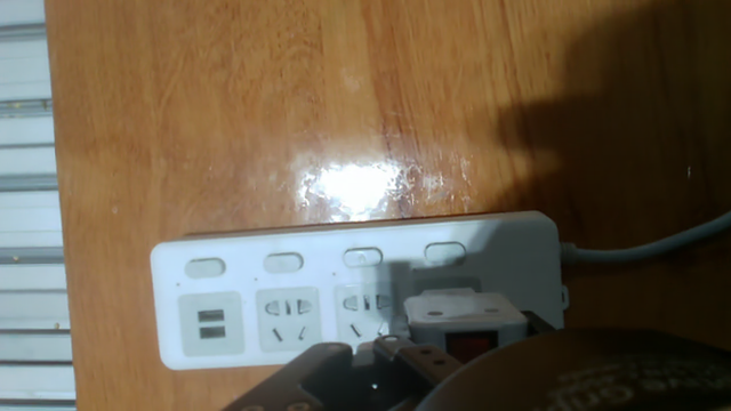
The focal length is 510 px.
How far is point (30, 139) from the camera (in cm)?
31.7
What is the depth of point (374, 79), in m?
0.294
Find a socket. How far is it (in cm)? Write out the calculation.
Location: (288, 306)
Edges: (259, 321), (320, 317)
Apparent size = sqrt((320 - 259)^2 + (321 - 317)^2) = 61 px
Physical size: about 3.3 cm
Distance from the camera = focal length * physical size / apparent size = 510 * 3.3 / 61 = 27.6 cm
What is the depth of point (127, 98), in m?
0.307
